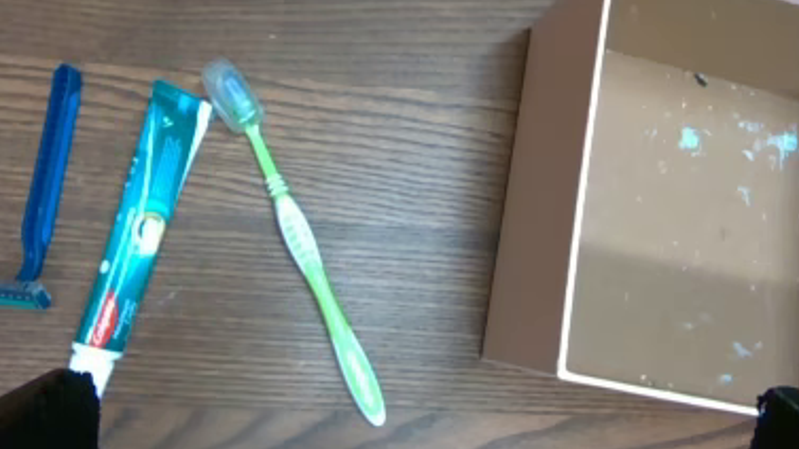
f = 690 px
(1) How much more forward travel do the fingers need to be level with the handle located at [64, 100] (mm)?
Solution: Approximately 230 millimetres.
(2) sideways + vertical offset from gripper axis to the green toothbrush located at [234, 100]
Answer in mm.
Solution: You'd move 88 millimetres to the left and 42 millimetres down.
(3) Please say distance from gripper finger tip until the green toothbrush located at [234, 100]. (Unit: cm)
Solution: My estimate: 25.4 centimetres.
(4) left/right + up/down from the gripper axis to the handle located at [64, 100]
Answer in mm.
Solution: The sideways and vertical offset from the gripper's axis to the handle located at [64, 100] is 166 millimetres to the left and 40 millimetres down.
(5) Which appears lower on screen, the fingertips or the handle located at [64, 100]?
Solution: The fingertips are lower in the image.
